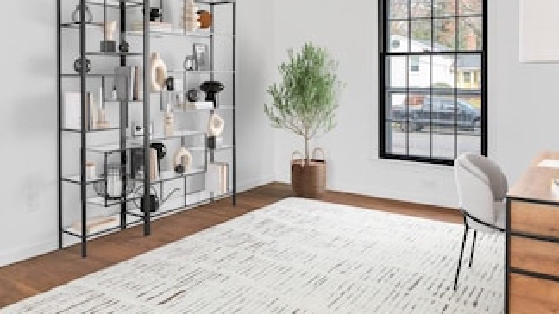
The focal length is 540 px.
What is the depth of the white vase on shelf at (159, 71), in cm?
435.9
